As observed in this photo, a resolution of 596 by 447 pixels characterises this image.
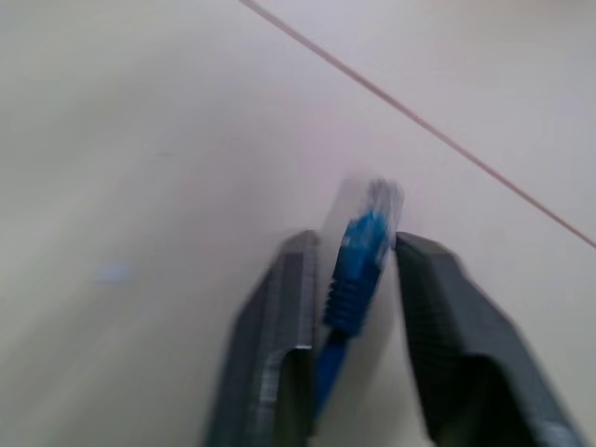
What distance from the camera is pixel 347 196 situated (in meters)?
0.108

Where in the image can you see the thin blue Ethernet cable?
(362, 251)

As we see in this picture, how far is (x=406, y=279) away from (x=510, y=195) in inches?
2.91

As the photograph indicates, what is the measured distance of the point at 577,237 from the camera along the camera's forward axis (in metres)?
0.133

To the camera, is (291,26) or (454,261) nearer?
(454,261)

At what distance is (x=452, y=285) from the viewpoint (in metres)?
0.071

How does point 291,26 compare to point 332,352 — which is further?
point 291,26

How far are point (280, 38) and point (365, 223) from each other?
0.074 meters

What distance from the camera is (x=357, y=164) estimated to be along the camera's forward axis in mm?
115

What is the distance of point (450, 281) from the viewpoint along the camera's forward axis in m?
0.072

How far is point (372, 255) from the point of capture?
93 millimetres

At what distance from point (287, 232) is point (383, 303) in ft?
0.102

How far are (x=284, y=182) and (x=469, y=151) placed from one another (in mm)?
74

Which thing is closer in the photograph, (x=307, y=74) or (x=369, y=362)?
(x=369, y=362)

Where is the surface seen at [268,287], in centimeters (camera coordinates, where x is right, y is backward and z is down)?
(-0.5, -7.2, 1.3)

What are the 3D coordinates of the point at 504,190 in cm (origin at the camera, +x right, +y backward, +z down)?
(7.5, -13.0, -1.2)

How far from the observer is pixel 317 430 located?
78 mm

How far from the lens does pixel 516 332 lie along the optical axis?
6.4 centimetres
